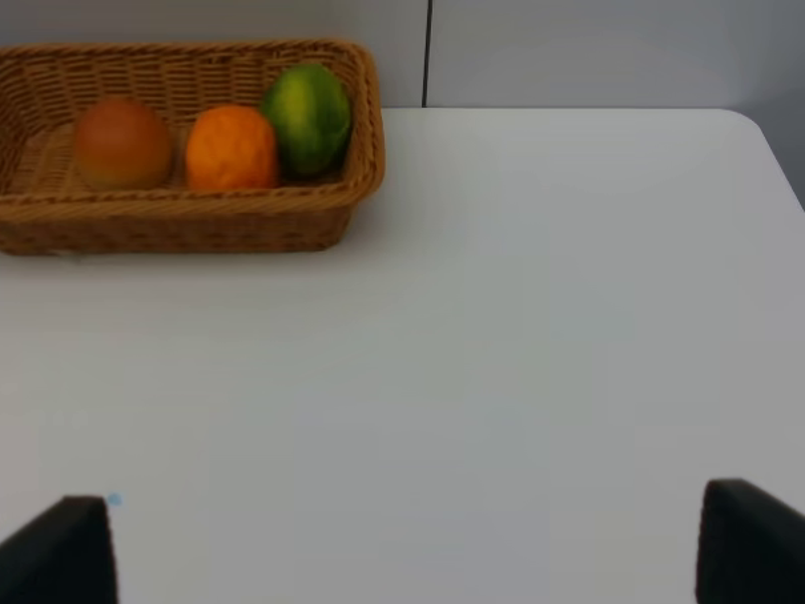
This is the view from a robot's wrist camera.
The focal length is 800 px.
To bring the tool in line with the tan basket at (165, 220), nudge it left.
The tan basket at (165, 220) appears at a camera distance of 0.493 meters.
